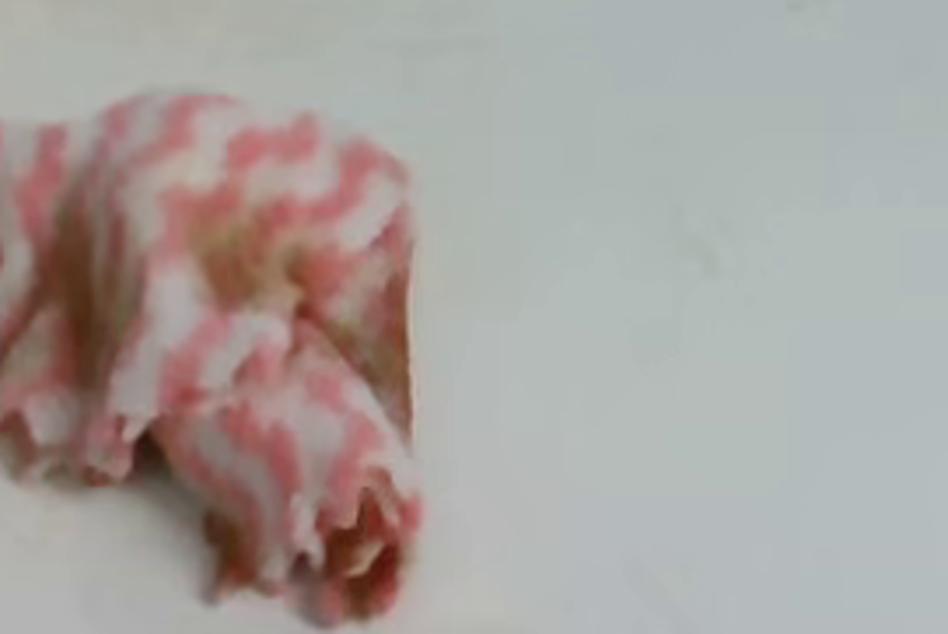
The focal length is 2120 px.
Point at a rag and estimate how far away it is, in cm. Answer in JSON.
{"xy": [169, 327], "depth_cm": 35.2}
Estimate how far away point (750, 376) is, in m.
0.390
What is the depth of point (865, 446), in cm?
37.8
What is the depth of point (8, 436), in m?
0.369
